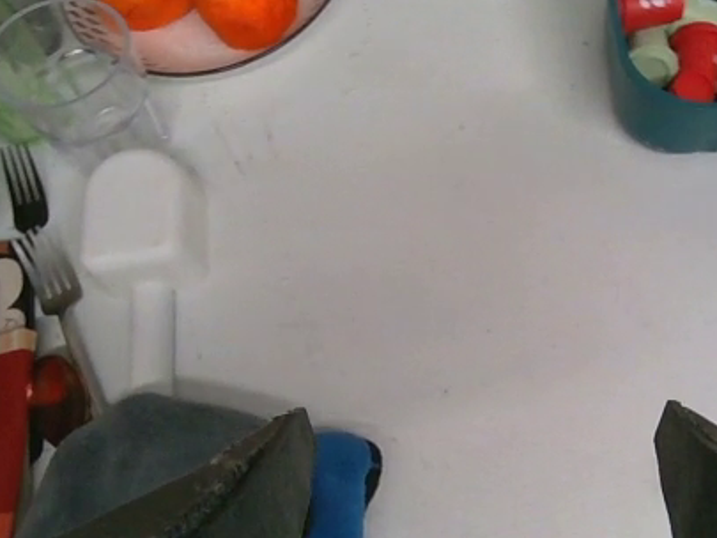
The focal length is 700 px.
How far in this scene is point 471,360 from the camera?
40.2 cm

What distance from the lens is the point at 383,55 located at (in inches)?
19.97

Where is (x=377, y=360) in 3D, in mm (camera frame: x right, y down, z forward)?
(12, 54, 411)

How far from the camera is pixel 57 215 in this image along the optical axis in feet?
1.609

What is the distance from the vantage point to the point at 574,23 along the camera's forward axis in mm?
495

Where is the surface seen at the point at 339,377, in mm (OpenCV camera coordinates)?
(-11, 65, 410)

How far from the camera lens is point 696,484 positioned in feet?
0.346

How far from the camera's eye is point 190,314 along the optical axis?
0.445m

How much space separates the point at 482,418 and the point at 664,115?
209 millimetres

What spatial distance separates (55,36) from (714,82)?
41.9 centimetres

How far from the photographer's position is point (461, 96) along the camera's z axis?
482 millimetres

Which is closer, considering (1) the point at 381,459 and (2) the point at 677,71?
(1) the point at 381,459

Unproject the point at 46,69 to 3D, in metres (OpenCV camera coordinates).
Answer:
(-0.195, -0.125, 0.470)

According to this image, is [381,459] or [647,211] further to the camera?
[647,211]

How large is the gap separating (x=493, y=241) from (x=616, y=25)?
149 millimetres

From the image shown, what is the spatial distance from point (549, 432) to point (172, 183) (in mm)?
270

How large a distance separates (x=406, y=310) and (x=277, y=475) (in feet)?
1.005

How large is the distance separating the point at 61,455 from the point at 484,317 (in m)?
0.246

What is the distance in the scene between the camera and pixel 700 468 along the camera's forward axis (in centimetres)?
10.4

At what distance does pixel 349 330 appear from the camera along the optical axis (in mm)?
422

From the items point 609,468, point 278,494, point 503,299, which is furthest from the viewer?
point 503,299

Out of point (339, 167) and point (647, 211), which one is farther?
point (339, 167)

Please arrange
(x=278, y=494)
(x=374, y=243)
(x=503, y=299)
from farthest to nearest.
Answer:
(x=374, y=243)
(x=503, y=299)
(x=278, y=494)
